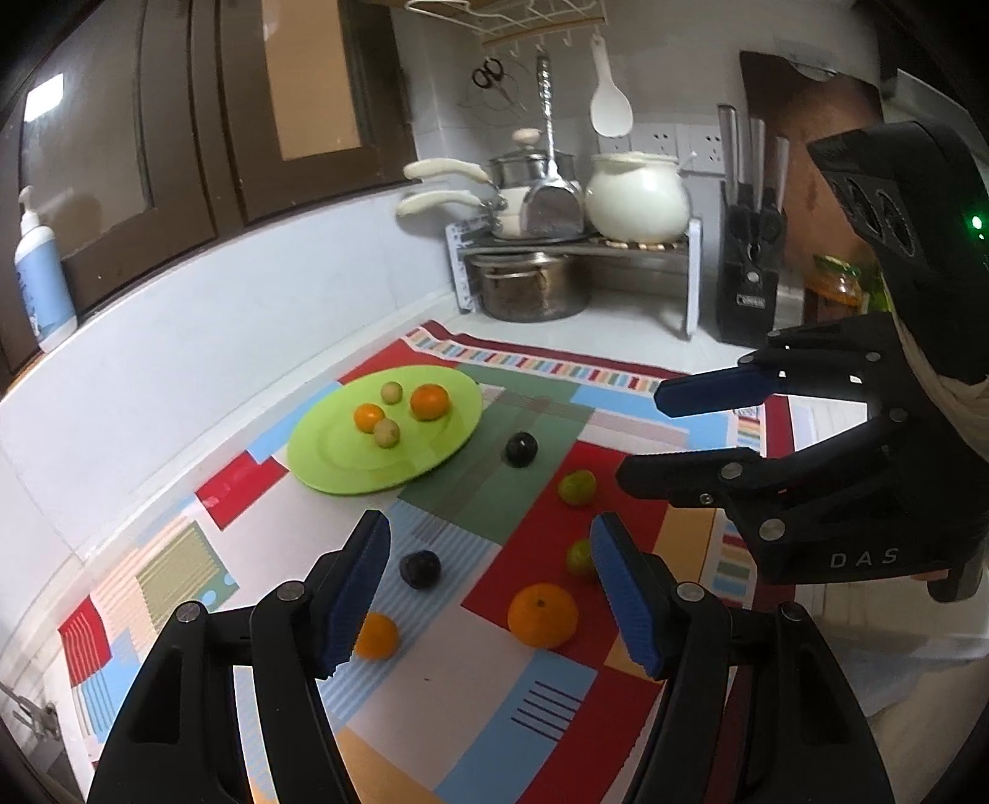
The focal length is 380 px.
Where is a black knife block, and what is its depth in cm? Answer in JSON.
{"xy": [753, 238], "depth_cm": 33.6}
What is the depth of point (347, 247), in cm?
46.1
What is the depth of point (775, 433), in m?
0.301
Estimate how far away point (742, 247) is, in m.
0.356
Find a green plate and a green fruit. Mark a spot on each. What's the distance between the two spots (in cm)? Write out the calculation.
Green plate: at (331, 456), depth ≈ 37.1 cm
Green fruit: at (578, 487), depth ≈ 27.1 cm
Gap across the image ≈ 23.0 cm
Depth gap = 37.1 - 27.1 = 10.0 cm
Total distance = sqrt(gap across the image^2 + depth gap^2) = sqrt(23.0^2 + 10.0^2) = 25.1 cm
